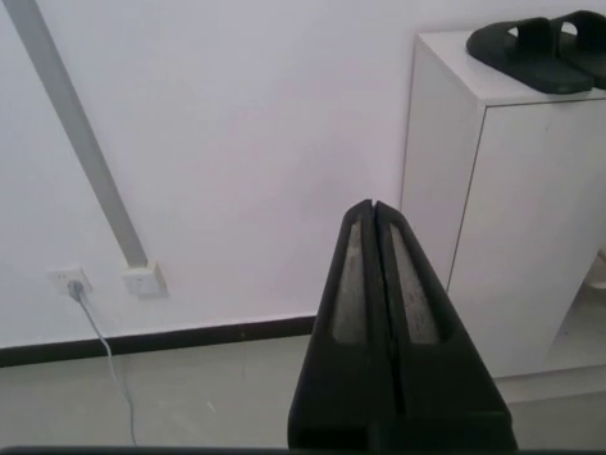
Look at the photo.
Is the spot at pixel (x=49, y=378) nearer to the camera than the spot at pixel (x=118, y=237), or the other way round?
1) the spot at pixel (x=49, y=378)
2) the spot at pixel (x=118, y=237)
2) the spot at pixel (x=118, y=237)
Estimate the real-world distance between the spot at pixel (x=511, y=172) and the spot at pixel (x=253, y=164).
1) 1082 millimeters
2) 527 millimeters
2) 527 millimeters
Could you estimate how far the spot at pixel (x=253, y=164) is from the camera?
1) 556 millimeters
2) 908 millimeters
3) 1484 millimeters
2) 908 millimeters
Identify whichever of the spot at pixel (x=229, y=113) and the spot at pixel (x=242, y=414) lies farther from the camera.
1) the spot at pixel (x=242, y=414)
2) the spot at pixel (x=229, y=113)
1) the spot at pixel (x=242, y=414)
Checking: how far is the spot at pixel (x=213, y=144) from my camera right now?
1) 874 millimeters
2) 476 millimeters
1) 874 millimeters
